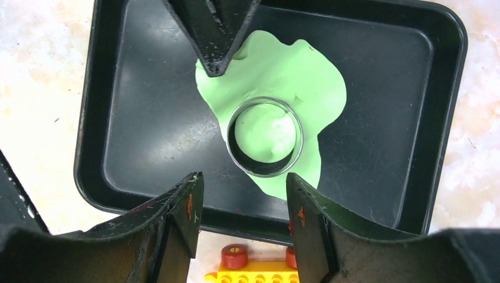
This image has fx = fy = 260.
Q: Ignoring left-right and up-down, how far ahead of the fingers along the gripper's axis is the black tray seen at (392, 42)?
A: approximately 0.156 meters
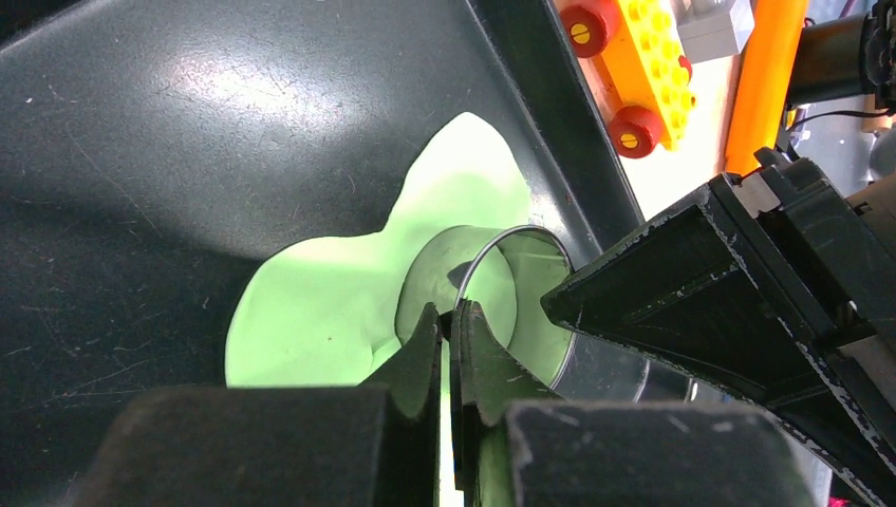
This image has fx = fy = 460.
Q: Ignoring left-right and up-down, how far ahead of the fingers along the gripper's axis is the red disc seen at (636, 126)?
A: approximately 0.122 meters
